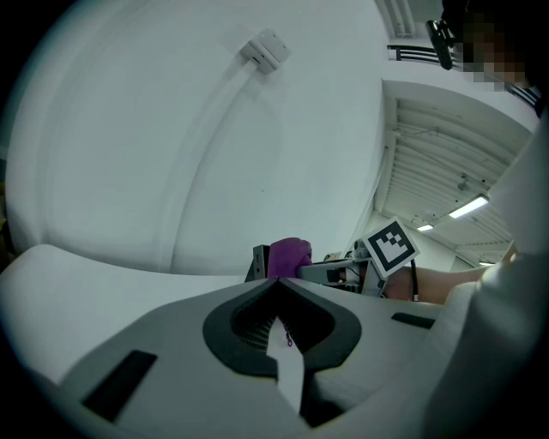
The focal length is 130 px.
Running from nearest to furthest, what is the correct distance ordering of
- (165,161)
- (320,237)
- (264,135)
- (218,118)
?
1. (165,161)
2. (218,118)
3. (264,135)
4. (320,237)

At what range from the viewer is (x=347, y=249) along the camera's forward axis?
1.78m

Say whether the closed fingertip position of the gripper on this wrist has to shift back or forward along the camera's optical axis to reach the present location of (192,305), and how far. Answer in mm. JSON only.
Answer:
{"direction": "back", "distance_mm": 53}

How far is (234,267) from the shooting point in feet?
1.22

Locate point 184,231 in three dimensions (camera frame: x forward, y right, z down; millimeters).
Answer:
(235, -187, 25)

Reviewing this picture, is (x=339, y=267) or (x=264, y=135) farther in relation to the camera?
(x=264, y=135)

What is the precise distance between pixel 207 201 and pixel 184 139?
124mm

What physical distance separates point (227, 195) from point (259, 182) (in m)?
0.09

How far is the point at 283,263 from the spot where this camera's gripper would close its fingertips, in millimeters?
122

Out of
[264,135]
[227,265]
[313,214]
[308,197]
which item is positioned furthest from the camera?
[313,214]

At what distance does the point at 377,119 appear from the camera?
0.82m

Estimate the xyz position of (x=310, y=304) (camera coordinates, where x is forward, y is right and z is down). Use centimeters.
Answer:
(6.5, 2.1, 5.0)

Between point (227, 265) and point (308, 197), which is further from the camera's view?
point (308, 197)

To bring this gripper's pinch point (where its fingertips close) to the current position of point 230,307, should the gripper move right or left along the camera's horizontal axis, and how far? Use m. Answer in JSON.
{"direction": "left", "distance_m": 0.032}

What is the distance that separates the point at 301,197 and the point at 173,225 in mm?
394

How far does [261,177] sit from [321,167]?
11.23 inches

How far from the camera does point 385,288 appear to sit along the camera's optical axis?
138mm

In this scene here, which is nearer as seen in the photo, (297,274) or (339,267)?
(339,267)

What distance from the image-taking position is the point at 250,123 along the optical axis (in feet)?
0.78

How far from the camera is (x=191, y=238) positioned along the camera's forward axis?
0.25 meters

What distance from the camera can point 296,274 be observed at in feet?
0.75

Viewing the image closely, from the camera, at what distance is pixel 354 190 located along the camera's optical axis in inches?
37.37

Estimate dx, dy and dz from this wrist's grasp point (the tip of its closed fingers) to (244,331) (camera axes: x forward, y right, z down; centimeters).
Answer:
(-5.1, -2.5, 1.1)

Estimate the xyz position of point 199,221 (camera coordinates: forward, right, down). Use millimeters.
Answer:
(251, -161, 5)

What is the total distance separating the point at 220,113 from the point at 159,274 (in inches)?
12.35

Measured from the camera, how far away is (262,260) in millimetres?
233

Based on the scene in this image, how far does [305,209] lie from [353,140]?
52.0 centimetres
